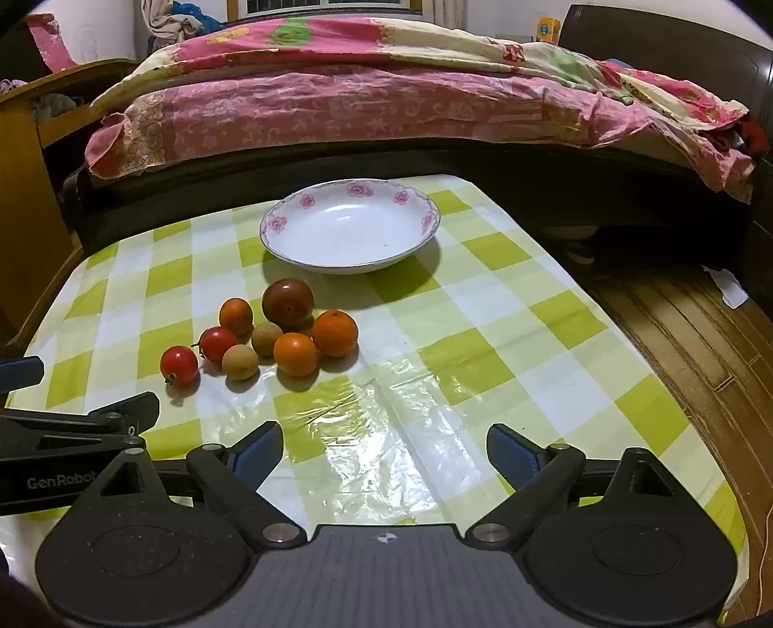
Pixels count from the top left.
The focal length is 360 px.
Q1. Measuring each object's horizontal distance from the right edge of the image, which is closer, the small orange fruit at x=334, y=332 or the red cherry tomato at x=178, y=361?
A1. The small orange fruit.

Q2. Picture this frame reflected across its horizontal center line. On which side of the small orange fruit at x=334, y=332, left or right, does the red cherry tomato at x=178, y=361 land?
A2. Left.

